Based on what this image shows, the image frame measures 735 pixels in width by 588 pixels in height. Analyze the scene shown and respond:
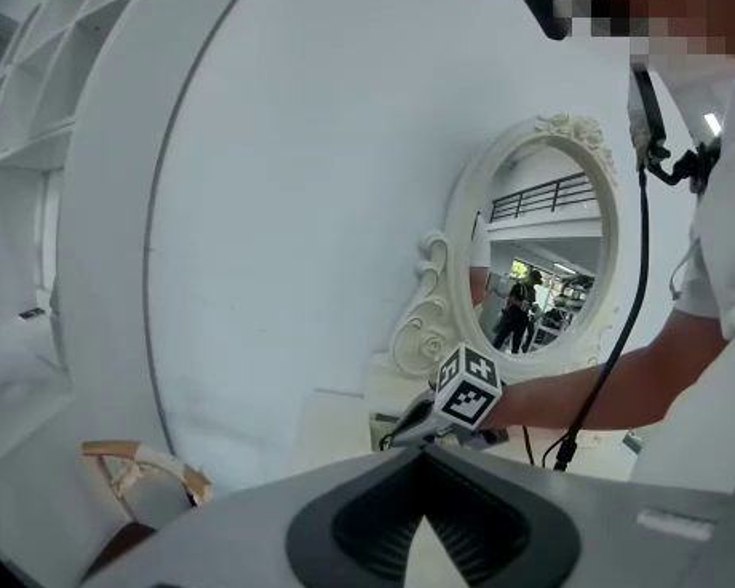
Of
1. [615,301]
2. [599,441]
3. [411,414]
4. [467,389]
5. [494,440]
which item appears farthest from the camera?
[615,301]

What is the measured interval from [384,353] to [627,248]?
835 millimetres

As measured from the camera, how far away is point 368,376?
530mm

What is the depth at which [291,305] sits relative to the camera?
0.569 metres

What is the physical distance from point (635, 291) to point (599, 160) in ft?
1.575

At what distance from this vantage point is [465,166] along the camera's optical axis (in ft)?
1.643

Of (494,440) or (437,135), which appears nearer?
(494,440)

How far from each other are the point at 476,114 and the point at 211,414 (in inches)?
42.32

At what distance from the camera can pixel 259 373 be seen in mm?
602

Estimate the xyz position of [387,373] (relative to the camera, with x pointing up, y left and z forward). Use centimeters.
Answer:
(-17.9, -4.2, 52.6)

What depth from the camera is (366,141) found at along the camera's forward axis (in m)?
0.506

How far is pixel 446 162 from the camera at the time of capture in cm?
50.3

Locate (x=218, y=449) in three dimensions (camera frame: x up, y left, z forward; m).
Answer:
(-0.485, 0.519, 0.655)

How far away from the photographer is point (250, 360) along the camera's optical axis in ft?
1.957

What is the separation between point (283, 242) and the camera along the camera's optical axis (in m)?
0.547

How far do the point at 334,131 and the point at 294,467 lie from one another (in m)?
0.669

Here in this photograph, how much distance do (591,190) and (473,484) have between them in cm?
88.7

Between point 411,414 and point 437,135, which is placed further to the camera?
point 437,135

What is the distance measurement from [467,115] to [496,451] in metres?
0.817

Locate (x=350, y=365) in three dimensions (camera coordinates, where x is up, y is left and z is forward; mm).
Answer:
(-175, 45, 586)

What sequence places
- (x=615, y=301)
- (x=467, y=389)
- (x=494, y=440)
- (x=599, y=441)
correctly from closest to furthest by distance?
(x=467, y=389) → (x=494, y=440) → (x=599, y=441) → (x=615, y=301)

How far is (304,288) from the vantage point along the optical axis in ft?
1.842

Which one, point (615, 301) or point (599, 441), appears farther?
point (615, 301)
